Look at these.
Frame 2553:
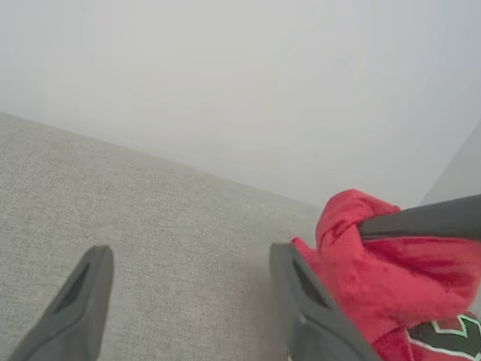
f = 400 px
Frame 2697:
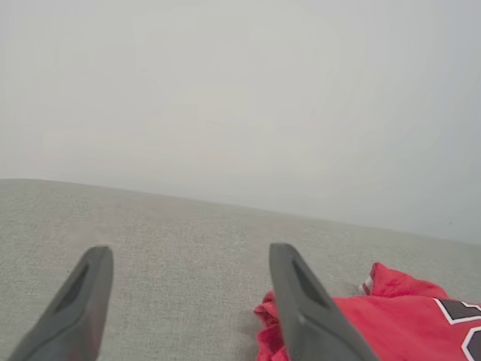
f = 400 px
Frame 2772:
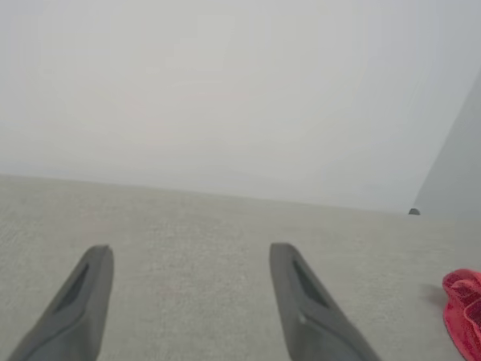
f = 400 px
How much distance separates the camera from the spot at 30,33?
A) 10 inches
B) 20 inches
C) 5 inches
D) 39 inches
B) 20 inches
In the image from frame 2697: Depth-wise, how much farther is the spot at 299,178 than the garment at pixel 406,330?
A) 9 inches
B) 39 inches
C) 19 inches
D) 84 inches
C) 19 inches
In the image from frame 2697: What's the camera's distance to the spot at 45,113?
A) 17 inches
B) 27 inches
B) 27 inches
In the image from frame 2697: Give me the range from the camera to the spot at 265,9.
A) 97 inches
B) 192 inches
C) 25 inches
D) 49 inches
C) 25 inches
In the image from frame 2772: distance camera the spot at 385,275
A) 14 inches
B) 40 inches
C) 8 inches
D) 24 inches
A) 14 inches
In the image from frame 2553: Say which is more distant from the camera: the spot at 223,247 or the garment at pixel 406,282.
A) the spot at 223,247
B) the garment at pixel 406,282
A) the spot at 223,247
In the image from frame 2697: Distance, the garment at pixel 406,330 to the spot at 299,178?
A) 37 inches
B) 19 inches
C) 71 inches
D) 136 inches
B) 19 inches
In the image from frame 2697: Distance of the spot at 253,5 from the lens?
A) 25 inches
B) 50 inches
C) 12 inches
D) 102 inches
A) 25 inches
